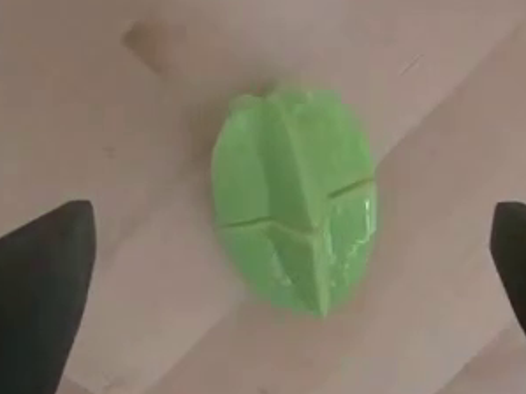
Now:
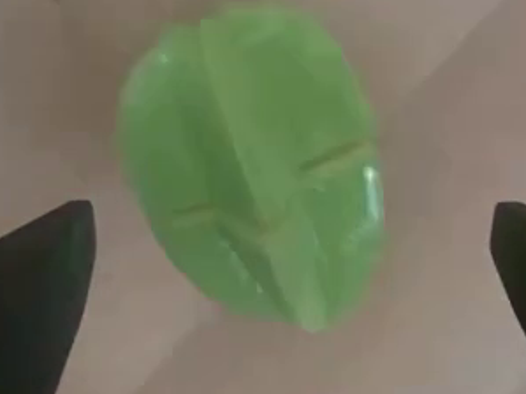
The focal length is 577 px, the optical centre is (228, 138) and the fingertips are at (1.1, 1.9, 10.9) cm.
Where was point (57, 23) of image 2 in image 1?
[159, 91]
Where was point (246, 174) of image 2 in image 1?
[304, 191]
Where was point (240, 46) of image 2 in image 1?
[294, 112]
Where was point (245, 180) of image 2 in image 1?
[303, 195]
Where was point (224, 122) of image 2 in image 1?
[292, 162]
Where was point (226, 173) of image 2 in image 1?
[289, 193]
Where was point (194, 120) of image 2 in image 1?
[265, 155]
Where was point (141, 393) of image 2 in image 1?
[175, 373]
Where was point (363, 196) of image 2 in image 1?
[363, 218]
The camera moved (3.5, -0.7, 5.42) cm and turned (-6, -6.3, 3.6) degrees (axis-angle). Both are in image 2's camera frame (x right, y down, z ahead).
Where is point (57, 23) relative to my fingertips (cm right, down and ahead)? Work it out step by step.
Match in image 1: (159, 91)
Lens distortion: small
Corrected for the turn = (159, 91) rotated by (6, 6.3, -3.6) degrees = (218, 32)
Disparity in x = 218 - 57 = 161 px
Pixels from centre = 218 - 228 = -10 px
Depth = (focal length * move right - pixels from centre * move ahead) / disparity = (577 * 3.5 - (-10) * 5.42) / 161 = (2019.5 - (-54.2)) / 161 = 2073.7 / 161 = 12.9 cm
Right of the camera = (x - centre x) * depth / focal length = (57 - 228) * 12.9 / 577 = -3.8 cm
Down from the camera = (y - centre y) * depth / focal length = (23 - 138) * 12.9 / 577 = -2.6 cm
From the fingertips = (right, down, depth) - fingertips = (-3.8, -2.6, 12.9) - (1.1, 1.9, 10.9) = (-4.9, -4.5, 2.0) cm
Would the fingertips close on that exact spot? no
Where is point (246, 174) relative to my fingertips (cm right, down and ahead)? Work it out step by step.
Match in image 1: (304, 191)
Lens distortion: small
Corrected for the turn = (304, 191) rotated by (6, 6.3, -3.6) degrees = (371, 124)
Disparity in x = 371 - 246 = 125 px
Pixels from centre = 371 - 228 = 143 px
Depth = (focal length * move right - pixels from centre * move ahead) / disparity = (577 * 3.5 - 143 * 5.42) / 125 = (2019.5 - 775.06) / 125 = 1244.44 / 125 = 10.0 cm
Right of the camera = (x - centre x) * depth / focal length = (246 - 228) * 10.0 / 577 = 0.3 cm
Down from the camera = (y - centre y) * depth / focal length = (174 - 138) * 10.0 / 577 = 0.6 cm
From the fingertips = (right, down, depth) - fingertips = (0.3, 0.6, 10.0) - (1.1, 1.9, 10.9) = (-0.8, -1.3, -0.9) cm
Would the fingertips close on that exact spot? maybe
